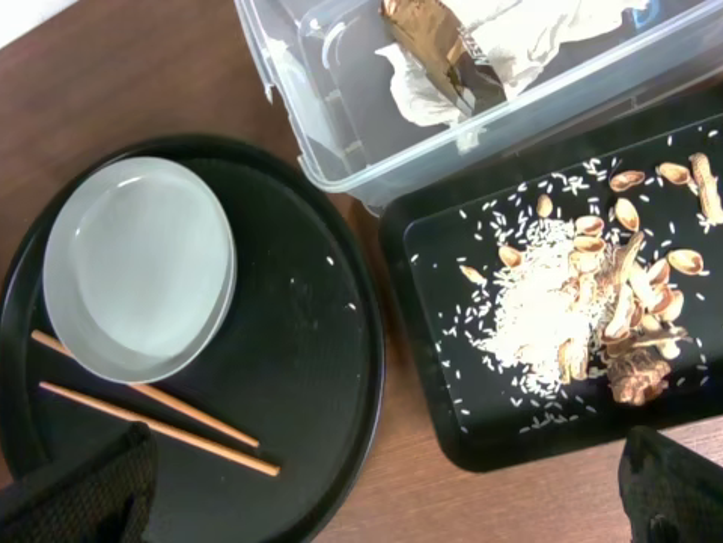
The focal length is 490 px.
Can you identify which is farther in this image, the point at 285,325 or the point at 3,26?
the point at 3,26

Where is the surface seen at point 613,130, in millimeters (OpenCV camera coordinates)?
(169, -94, 317)

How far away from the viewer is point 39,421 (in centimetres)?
45.2

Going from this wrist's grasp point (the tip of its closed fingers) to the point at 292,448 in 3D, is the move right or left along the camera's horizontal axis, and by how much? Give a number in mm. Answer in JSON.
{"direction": "left", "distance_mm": 57}

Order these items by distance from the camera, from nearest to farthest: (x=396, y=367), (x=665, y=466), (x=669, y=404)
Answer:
(x=665, y=466) → (x=669, y=404) → (x=396, y=367)

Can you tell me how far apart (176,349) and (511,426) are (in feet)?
0.894

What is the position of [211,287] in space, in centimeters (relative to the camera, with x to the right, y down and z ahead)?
(-12.3, 1.3, 40.9)

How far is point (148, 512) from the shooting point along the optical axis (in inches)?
3.77

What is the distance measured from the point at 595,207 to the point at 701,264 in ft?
0.248

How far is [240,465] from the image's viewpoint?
0.392m

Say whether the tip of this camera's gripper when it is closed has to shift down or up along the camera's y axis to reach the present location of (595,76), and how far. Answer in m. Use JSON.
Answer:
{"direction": "up", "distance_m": 0.139}

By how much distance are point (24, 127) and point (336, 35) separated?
1.082 ft

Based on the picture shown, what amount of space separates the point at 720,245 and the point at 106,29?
0.551 m

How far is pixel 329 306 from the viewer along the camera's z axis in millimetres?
380

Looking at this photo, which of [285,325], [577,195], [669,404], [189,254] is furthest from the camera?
[189,254]

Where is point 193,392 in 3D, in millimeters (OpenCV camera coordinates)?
(-138, 100, 409)

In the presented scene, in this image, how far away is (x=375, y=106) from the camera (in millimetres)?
381

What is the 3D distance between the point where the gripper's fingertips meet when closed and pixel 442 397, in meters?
0.257

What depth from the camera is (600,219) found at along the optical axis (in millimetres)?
326

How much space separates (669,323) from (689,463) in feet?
0.906

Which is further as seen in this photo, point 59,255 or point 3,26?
point 3,26

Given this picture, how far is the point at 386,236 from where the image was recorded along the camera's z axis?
1.151ft

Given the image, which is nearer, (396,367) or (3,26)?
(396,367)

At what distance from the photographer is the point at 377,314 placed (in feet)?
1.167

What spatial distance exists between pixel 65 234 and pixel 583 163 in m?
0.431

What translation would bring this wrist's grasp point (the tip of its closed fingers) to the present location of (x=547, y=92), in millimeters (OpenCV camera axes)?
(93, -128, 155)

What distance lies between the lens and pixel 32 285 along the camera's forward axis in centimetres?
46.0
